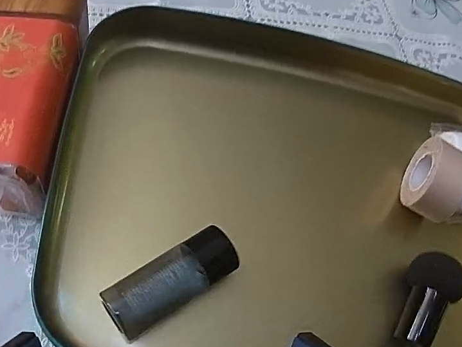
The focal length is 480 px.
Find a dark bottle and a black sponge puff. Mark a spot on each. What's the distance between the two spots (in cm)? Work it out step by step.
Dark bottle: at (169, 284), depth ~ 23.3 cm
Black sponge puff: at (432, 293), depth ~ 24.2 cm
Gap in the image plane ~ 15.0 cm
Depth gap = 24.2 - 23.3 = 0.9 cm
Straight-line distance = sqrt(gap in the image plane**2 + depth gap**2) = sqrt(15.0**2 + 0.9**2) = 15.0 cm
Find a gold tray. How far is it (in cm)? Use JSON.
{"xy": [223, 121], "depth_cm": 28.9}
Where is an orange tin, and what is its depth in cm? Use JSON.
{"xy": [5, 97], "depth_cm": 21.4}
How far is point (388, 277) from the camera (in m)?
0.270
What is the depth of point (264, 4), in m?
0.331
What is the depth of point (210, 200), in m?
0.273
